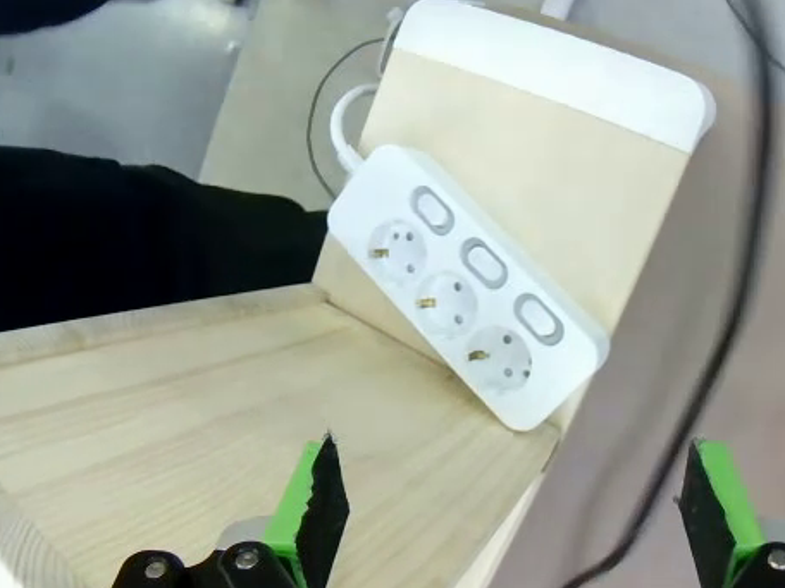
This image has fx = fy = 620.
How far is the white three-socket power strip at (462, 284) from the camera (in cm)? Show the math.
True size ≈ 18.1 cm
Endpoints: (351, 173), (571, 393)
Size in the image = sqrt((571 - 351)^2 + (393 - 173)^2) = 311 px
Depth = focal length * true size / size in the image = 620 * 18.1 / 311 = 36.1 cm
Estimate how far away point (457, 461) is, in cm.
28.6
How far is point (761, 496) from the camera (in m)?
0.377
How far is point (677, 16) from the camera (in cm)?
120.6
